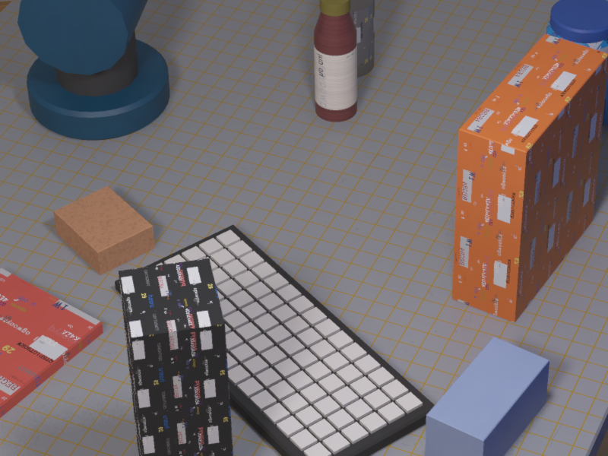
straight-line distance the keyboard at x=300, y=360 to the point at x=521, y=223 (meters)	0.22
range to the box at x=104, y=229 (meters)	1.77
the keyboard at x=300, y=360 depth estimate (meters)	1.65
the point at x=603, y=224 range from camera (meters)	1.80
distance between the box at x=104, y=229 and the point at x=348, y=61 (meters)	0.31
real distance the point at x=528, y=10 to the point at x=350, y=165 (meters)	0.33
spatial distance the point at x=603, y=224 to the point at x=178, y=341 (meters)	0.54
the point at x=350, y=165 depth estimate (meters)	1.88
